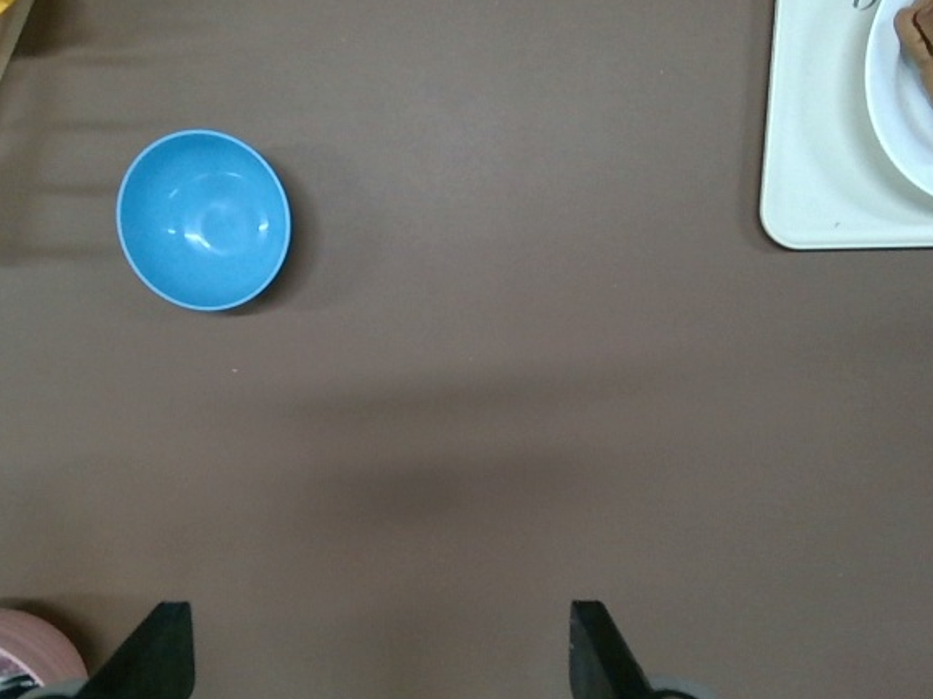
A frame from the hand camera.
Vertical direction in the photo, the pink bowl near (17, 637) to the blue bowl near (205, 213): up.
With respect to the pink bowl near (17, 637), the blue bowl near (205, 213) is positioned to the right in the frame.
